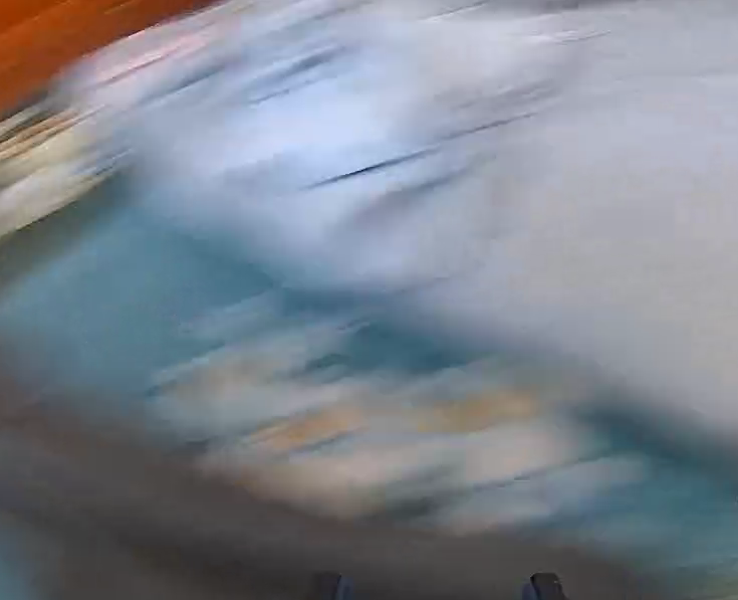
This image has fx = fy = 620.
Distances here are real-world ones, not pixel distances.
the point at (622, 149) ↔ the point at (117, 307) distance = 321 mm
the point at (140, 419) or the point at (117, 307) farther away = the point at (117, 307)
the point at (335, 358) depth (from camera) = 308 mm
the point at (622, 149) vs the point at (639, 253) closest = the point at (639, 253)
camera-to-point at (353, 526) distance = 233 mm
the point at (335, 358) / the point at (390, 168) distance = 102 mm
